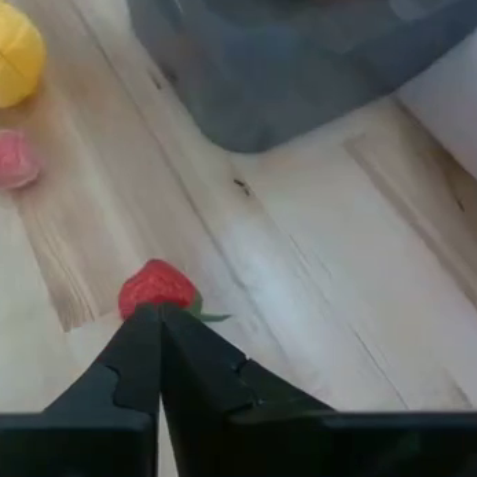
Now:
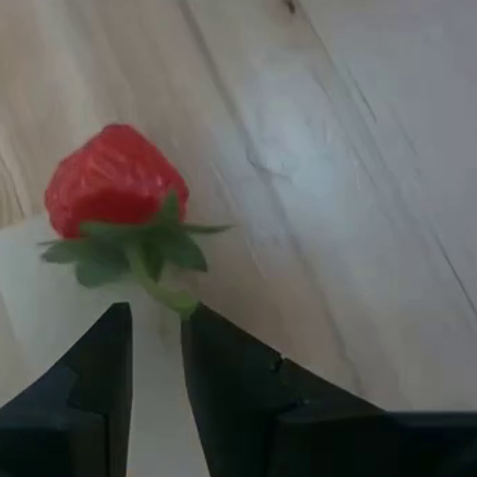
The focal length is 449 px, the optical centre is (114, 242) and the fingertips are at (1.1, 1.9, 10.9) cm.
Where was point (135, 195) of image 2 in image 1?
[175, 298]
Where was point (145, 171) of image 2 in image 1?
[179, 284]
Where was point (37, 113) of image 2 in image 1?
[99, 254]
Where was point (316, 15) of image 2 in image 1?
[261, 196]
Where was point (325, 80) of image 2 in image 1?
[271, 232]
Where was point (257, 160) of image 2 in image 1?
[237, 279]
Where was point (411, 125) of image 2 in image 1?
[324, 257]
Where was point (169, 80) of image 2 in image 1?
[180, 232]
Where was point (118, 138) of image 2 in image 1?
[162, 266]
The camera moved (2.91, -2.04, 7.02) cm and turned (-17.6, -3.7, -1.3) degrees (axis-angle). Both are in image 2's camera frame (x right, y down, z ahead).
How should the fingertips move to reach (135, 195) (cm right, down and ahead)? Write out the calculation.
In image 1: (175, 298)
Lens distortion: small
With the camera's turn undone = (175, 298) rotated by (17.6, 3.7, 1.3) degrees = (206, 160)
Shift in x = 206 - 135 = 71 px
Pixels from centre = 206 - 114 = 92 px
Depth = (focal length * move right - pixels from centre * move ahead) / shift = (449 * 2.91 - 92 * 7.02) / 71 = (1306.59 - 645.84) / 71 = 660.75 / 71 = 9.3 cm
Right of the camera = (x - centre x) * depth / focal length = (135 - 114) * 9.3 / 449 = 0.4 cm
Down from the camera = (y - centre y) * depth / focal length = (195 - 242) * 9.3 / 449 = -1.0 cm
Offset = (right, down, depth) - fingertips = (0.4, -1.0, 9.3) - (1.1, 1.9, 10.9) = (-0.7, -2.9, -1.6) cm
Between the fingers? no
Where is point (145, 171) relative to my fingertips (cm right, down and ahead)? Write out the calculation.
In image 1: (179, 284)
Lens distortion: small
With the camera's turn undone = (179, 284) rotated by (17.6, 3.7, 1.3) degrees = (211, 146)
Shift in x = 211 - 145 = 66 px
Pixels from centre = 211 - 114 = 97 px
Depth = (focal length * move right - pixels from centre * move ahead) / shift = (449 * 2.91 - 97 * 7.02) / 66 = (1306.59 - 680.94) / 66 = 625.65 / 66 = 9.5 cm
Right of the camera = (x - centre x) * depth / focal length = (145 - 114) * 9.5 / 449 = 0.7 cm
Down from the camera = (y - centre y) * depth / focal length = (171 - 242) * 9.5 / 449 = -1.5 cm
Offset = (right, down, depth) - fingertips = (0.7, -1.5, 9.5) - (1.1, 1.9, 10.9) = (-0.4, -3.4, -1.4) cm
Between the fingers? no
